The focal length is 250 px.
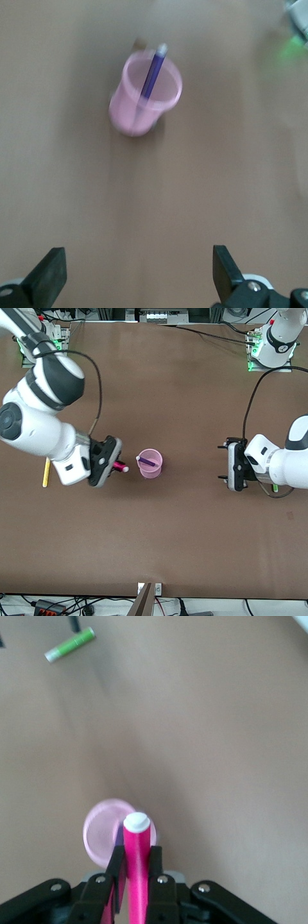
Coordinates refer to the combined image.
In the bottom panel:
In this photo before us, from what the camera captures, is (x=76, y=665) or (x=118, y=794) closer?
(x=118, y=794)

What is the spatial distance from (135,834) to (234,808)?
0.31m

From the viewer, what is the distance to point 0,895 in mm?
469

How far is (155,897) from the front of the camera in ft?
0.34

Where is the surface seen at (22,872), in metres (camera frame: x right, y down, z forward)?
(-0.250, 0.195, 0.470)

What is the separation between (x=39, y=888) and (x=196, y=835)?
33.4 centimetres

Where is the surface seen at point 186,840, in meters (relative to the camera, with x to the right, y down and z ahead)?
(0.054, 0.119, 0.416)

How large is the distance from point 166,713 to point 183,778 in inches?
5.41

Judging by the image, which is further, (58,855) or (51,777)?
(51,777)

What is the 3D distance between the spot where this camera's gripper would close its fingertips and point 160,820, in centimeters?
27.5

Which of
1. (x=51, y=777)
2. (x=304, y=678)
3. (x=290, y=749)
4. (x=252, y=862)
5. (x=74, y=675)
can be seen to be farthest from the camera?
(x=74, y=675)

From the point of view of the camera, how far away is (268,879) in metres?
0.37

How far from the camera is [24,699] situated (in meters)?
0.60

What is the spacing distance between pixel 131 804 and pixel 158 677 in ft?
0.88

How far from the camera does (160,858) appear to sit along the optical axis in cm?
14.1

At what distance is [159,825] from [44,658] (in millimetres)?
508

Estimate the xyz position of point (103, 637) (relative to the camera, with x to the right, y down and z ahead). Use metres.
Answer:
(-0.120, -0.317, 0.592)

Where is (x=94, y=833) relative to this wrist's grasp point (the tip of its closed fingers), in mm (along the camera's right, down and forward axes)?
(-78, 34, 202)

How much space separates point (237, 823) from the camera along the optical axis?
40.5 centimetres

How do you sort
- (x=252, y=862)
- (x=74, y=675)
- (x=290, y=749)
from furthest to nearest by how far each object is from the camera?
(x=74, y=675) > (x=290, y=749) > (x=252, y=862)

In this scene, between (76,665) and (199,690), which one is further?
(76,665)

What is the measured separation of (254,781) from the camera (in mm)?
417

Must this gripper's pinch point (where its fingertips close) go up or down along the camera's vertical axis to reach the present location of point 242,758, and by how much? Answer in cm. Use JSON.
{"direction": "up", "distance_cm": 8.0}

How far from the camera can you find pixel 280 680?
45.5 cm

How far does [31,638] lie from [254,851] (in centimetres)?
72.9

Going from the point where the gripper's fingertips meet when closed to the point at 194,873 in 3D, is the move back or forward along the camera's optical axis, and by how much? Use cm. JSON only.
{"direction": "forward", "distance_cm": 23.5}

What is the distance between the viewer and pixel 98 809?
0.37 meters
